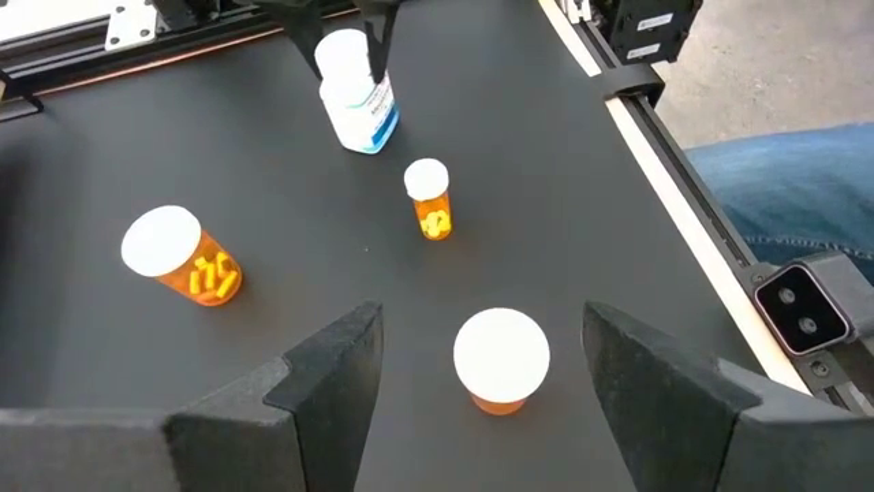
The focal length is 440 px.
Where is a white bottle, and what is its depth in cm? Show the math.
Pixel: (359, 100)
Endpoints: (333, 33), (379, 149)
Size in pixels = sqrt((379 - 333)^2 + (149 - 33)^2) = 125 px
Actual size ≈ 9.0 cm
Depth = focal length * actual size / size in pixels = 440 * 9.0 / 125 = 31.7 cm
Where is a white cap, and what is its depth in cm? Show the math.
Pixel: (501, 346)
Endpoints: (454, 355), (549, 355)
Size in pixels = 549 - 454 = 95 px
Actual size ≈ 4.5 cm
Depth = focal length * actual size / size in pixels = 440 * 4.5 / 95 = 20.8 cm
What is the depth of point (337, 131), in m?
0.353
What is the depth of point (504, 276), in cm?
30.0
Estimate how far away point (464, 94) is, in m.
0.381
